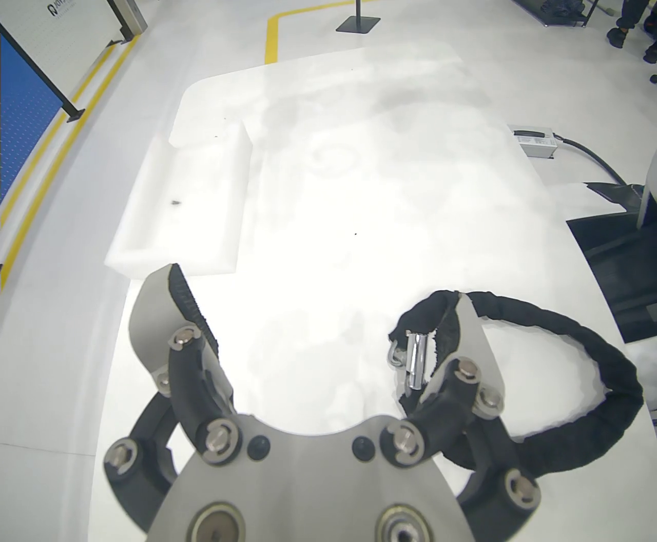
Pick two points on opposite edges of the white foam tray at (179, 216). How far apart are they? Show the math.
Real size ≈ 16.3 cm
Opposite edges: (131, 191), (244, 207)
Size in the image = √((244 - 131)² + (207 - 191)²) = 114 px
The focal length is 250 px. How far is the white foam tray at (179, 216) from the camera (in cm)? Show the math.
Depth = focal length · real size / size in the image = 250 · 16.3 / 114 = 35.7 cm
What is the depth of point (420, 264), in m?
0.299
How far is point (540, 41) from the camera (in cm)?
152.1
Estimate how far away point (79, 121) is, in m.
1.866
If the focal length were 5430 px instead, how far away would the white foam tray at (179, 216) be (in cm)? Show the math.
Depth = focal length · real size / size in the image = 5430 · 16.3 / 114 = 776.4 cm
